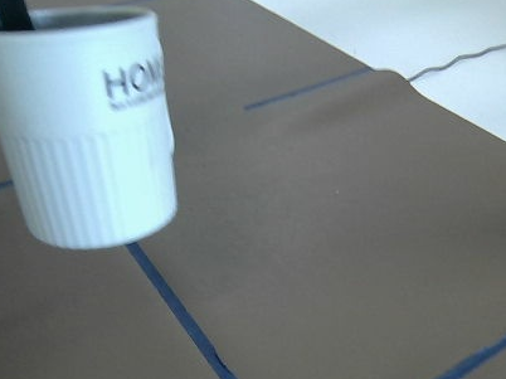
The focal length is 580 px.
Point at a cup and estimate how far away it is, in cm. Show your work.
Location: (73, 86)
Endpoints: (0, 141), (167, 112)
Apparent size = sqrt((167 - 0)**2 + (141 - 112)**2) = 169 px
Actual size ~ 8.9 cm
Distance = focal length * actual size / apparent size = 580 * 8.9 / 169 = 30.5 cm
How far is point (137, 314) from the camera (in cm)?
44.3
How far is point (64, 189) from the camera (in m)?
0.31
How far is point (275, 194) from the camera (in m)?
0.56
